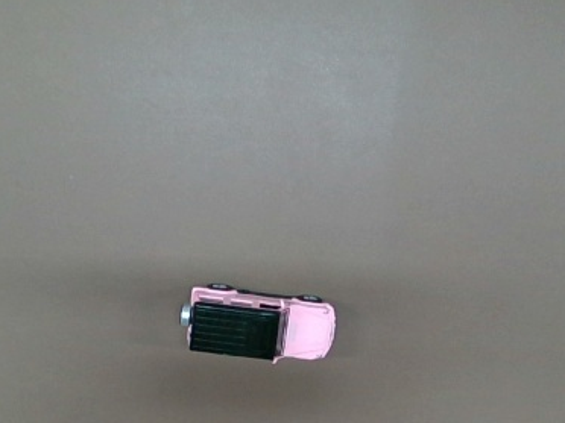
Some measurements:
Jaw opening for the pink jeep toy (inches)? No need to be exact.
The pink jeep toy: about 2 in.
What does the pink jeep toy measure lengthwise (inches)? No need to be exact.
I'd put the pink jeep toy at 5 in.
